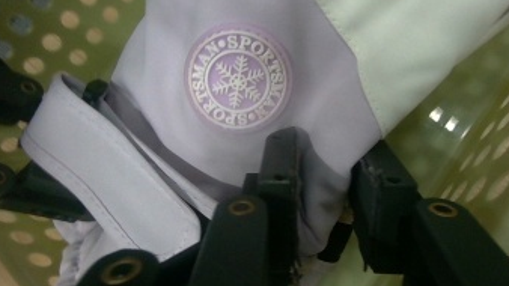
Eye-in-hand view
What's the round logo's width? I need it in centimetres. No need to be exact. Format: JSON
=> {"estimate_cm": 3}
